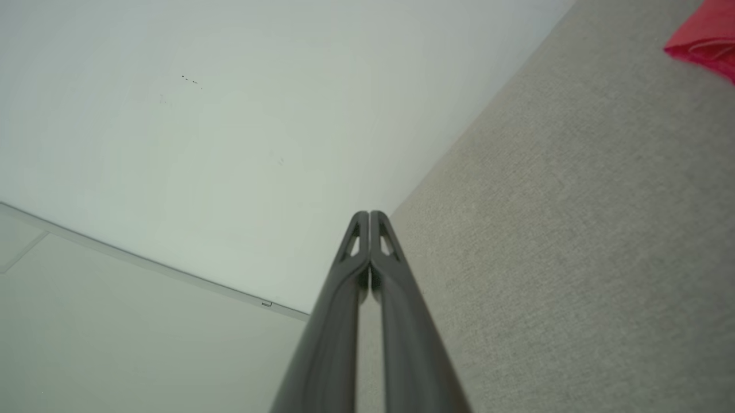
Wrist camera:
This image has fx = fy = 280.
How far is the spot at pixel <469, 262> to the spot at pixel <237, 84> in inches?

Estimated: 23.6 in.

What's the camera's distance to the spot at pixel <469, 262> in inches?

I'd estimate 10.5 in.

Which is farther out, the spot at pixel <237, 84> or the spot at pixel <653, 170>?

Probably the spot at pixel <237, 84>.

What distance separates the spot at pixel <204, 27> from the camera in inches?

Looks like 21.5 in.

